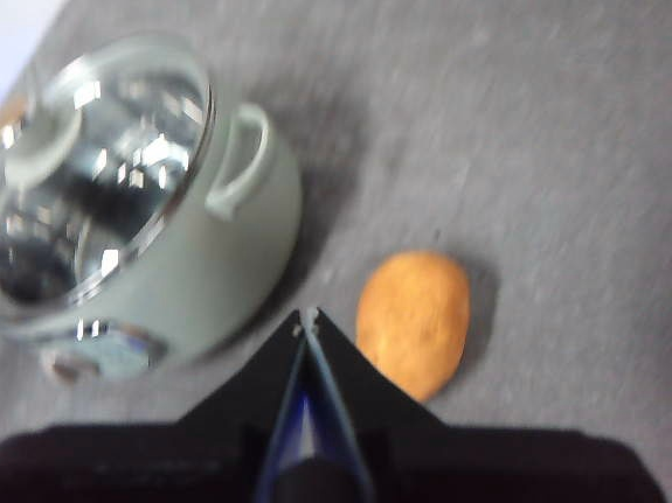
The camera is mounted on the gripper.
If the lid were dragged vertically to the bottom of the photo, would the bottom-left quarter contain it?
A. no
B. yes
Answer: B. yes
Would the pot located at (91, 251) have to move leftward in the picture to reach its centre?
A. no
B. yes
Answer: A. no
Is the statement 'the lid is to the left of the gripper, as the camera sees it' true or false?
A. false
B. true
Answer: B. true
Suppose the pot located at (91, 251) gets nudged to the right in the picture; would it end up more centred?
A. yes
B. no
Answer: A. yes
